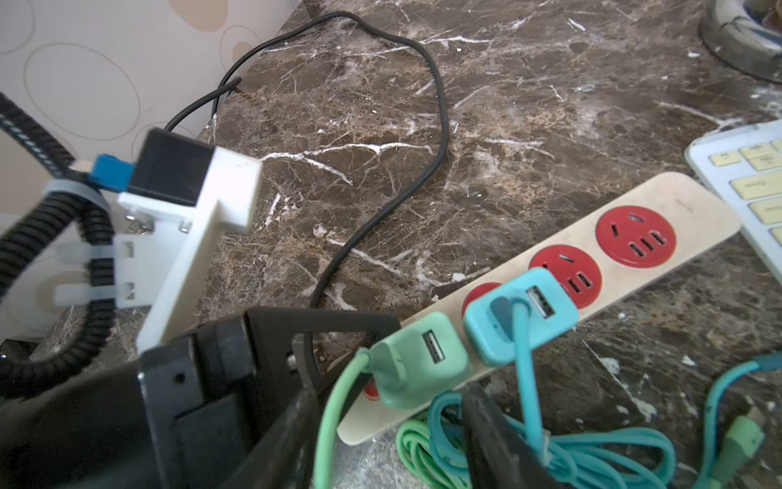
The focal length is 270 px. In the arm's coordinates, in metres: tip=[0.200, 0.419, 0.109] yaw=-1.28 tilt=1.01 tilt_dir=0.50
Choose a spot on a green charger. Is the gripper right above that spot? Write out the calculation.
Green charger: pixel (419, 360)
Spot straight below the gripper: (420, 402)
Gap right in the image ≈ 0.002 m
Gap up in the image ≈ 0.016 m
Image right, in the arm's axes = (cos(yaw), sin(yaw)) = (cos(-1.28), sin(-1.28)) = (0.287, -0.958)
Image up, in the arm's axes = (-sin(yaw), cos(yaw)) = (0.958, 0.287)
Move = gap right × image right + gap up × image up = 0.002 × (0.287, -0.958) + 0.016 × (0.958, 0.287) = (0.016, 0.003) m
New position = tip + move = (0.200, 0.419) + (0.016, 0.003) = (0.216, 0.422) m
Length of the move = √(0.016² + 0.003²) = 0.016 m
Lined up (within 0.02 m)? 0.016 < 0.02, so yes
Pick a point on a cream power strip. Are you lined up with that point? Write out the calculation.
Cream power strip: pixel (660, 203)
Spot straight below the gripper: (420, 402)
Gap right in the image ≈ 0.139 m
Gap up in the image ≈ 0.092 m
Image right, in the arm's axes = (cos(yaw), sin(yaw)) = (cos(-1.28), sin(-1.28)) = (0.287, -0.958)
Image up, in the arm's axes = (-sin(yaw), cos(yaw)) = (0.958, 0.287)
Move = gap right × image right + gap up × image up = 0.139 × (0.287, -0.958) + 0.092 × (0.958, 0.287) = (0.128, -0.107) m
New position = tip + move = (0.200, 0.419) + (0.128, -0.107) = (0.328, 0.312) m
Length of the move = √(0.128² + (-0.107)²) = 0.167 m
Lined up (within 0.02 m)? 0.167 ≥ 0.02, so no
